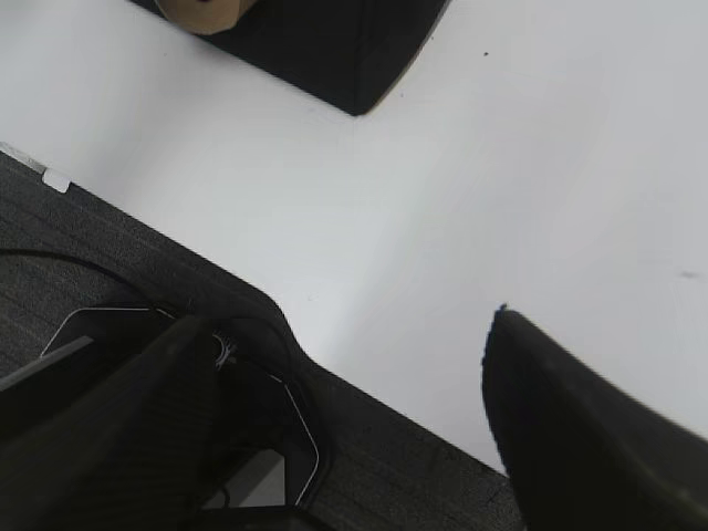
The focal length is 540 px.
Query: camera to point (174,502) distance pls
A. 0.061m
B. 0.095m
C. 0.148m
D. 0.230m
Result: B
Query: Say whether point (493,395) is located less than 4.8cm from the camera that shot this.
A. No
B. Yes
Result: A
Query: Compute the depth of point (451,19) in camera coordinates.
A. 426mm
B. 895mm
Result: A
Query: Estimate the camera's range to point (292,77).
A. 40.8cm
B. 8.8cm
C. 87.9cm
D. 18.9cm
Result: A
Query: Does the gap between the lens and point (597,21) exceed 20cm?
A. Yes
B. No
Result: A
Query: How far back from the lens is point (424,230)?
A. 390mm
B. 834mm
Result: A
